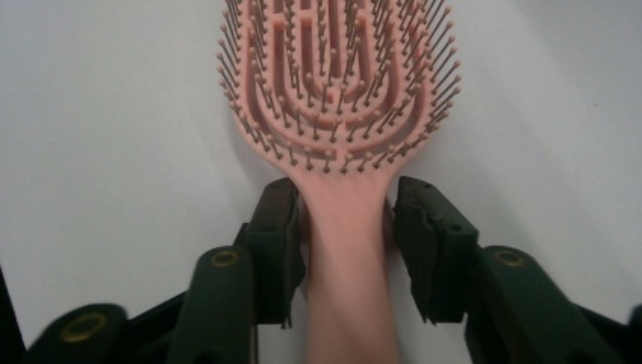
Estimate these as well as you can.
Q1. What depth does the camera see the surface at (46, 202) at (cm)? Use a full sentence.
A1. The surface at (46, 202) is at a depth of 11.4 centimeters.

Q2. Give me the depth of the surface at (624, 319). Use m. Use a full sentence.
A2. The distance from the camera to the surface at (624, 319) is 0.107 meters.

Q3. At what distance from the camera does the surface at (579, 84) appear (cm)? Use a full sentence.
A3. Relative to the camera, the surface at (579, 84) sits at a depth of 12.5 centimeters.

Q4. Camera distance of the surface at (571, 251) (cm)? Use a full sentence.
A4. Looking through the camera, the surface at (571, 251) is about 11.2 centimeters away.

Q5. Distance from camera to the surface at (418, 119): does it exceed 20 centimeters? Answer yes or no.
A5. No

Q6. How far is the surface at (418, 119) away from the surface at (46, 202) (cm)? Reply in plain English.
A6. Straight-line distance, the surface at (418, 119) to the surface at (46, 202): 12.7 centimeters.

